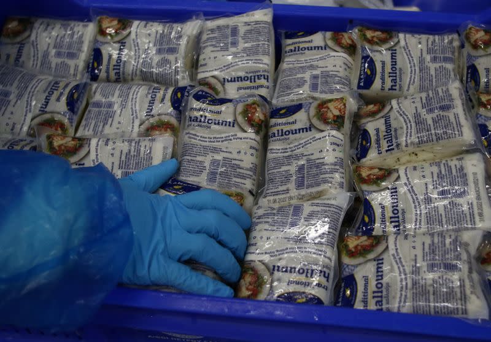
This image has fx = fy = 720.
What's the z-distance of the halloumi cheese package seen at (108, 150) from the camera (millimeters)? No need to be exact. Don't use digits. Seven hundred eighty-four millimetres.
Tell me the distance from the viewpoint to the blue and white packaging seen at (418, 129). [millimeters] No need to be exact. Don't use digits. Seven hundred sixty-eight millimetres.
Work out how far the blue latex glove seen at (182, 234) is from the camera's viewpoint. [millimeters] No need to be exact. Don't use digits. Seven hundred seven millimetres.
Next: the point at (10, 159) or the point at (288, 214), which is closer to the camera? The point at (10, 159).
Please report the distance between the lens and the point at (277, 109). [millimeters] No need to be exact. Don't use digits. Eight hundred twenty-six millimetres.
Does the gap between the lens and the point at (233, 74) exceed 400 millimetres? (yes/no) Yes.
